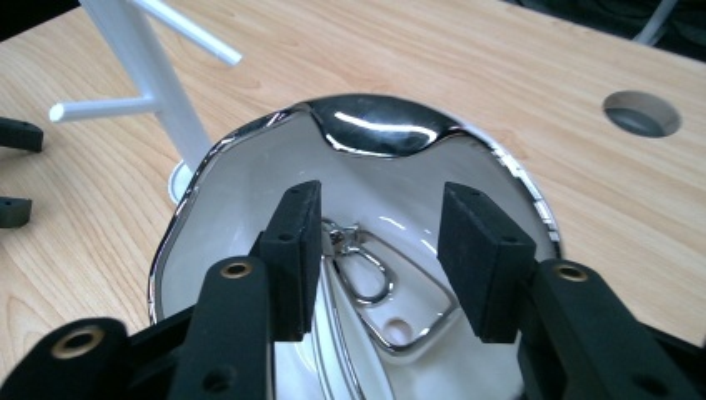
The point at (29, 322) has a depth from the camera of 21 cm.
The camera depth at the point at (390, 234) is 17 cm.
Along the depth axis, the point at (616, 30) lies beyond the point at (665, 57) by 101 cm.
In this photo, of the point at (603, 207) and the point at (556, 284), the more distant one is the point at (603, 207).
